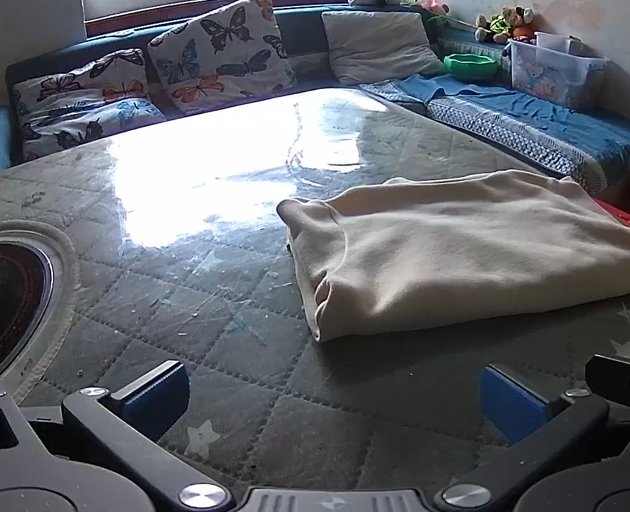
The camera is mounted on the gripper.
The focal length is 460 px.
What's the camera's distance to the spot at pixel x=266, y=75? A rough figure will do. 1.6m
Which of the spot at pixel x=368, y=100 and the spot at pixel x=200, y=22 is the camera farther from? the spot at pixel x=200, y=22
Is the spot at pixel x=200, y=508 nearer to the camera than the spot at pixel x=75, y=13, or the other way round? the spot at pixel x=200, y=508
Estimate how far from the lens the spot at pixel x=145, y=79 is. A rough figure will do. 1.4m
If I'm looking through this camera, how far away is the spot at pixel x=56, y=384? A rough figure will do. 0.2m
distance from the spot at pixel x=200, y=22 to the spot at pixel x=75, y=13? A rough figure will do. 0.5m
